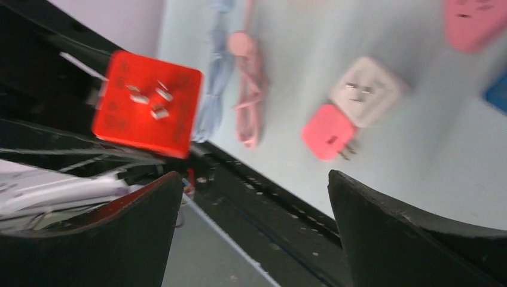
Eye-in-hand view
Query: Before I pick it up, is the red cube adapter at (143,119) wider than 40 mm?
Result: yes
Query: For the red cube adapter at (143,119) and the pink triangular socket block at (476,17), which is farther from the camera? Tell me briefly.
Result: The farther one is the pink triangular socket block.
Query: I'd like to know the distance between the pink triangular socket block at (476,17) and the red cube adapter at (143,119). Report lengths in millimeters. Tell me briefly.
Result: My estimate is 280 mm.
